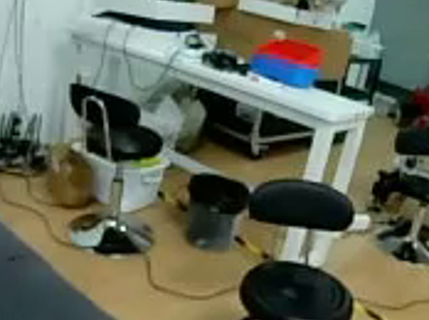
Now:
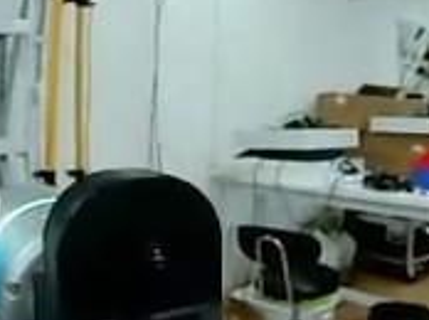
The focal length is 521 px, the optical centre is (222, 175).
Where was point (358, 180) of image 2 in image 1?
[198, 56]
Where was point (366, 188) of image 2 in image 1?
[203, 64]
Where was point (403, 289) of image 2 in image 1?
[242, 164]
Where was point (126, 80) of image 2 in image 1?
out of view
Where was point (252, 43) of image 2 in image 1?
out of view
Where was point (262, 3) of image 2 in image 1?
out of view
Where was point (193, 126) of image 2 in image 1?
out of view
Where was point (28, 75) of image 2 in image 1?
out of view
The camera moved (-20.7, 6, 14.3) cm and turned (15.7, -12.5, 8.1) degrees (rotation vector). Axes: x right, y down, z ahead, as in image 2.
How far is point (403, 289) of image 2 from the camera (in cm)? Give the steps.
Match in image 1: (242, 164)
Lens distortion: too large to triangulate
Estimated depth ≈ 292.0 cm
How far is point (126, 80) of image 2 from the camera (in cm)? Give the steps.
Match in image 1: out of view, so can't triangulate
Estimated depth ≈ 248.7 cm
